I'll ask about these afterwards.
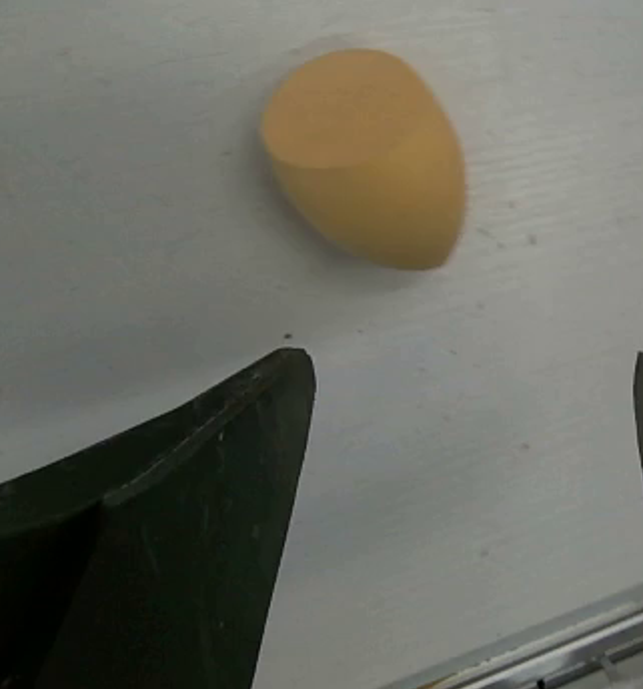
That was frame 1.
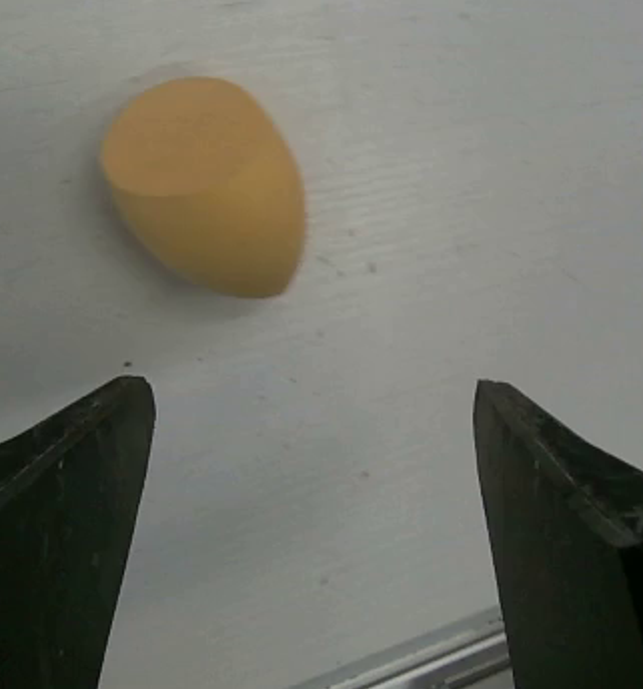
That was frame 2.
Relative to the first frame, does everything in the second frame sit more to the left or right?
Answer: left
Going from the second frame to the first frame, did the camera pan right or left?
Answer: left
